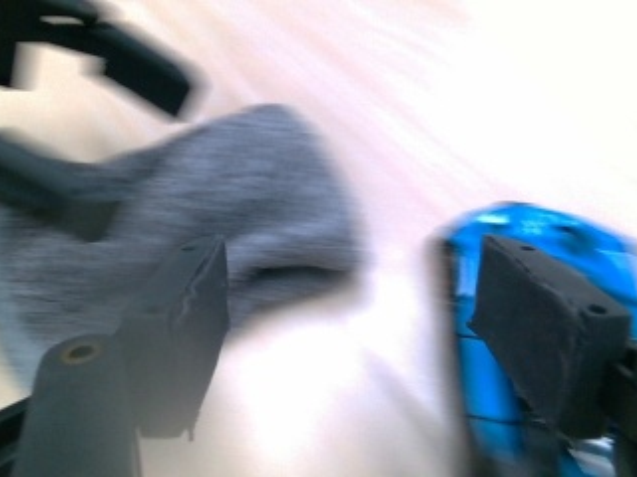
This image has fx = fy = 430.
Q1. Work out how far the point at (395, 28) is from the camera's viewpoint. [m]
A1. About 0.284 m

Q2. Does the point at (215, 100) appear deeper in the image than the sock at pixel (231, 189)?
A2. Yes

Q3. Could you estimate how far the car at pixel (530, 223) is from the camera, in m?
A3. About 0.168 m

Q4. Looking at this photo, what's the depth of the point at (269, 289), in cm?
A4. About 17.0 cm

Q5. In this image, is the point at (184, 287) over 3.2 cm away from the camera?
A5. Yes

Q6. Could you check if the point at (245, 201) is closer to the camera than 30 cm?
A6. Yes

